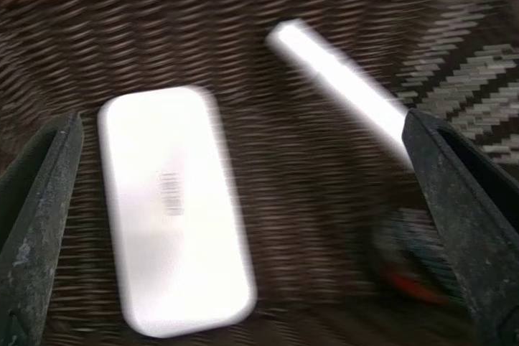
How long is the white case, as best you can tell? 13.7 cm
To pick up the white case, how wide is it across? 7.2 cm
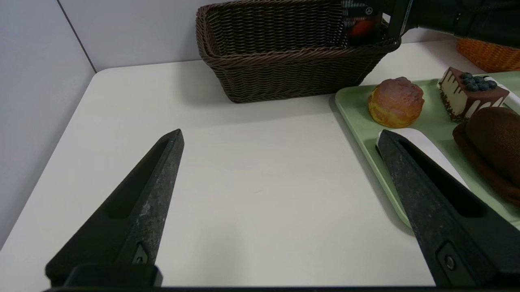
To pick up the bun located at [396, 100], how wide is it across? 7.1 cm
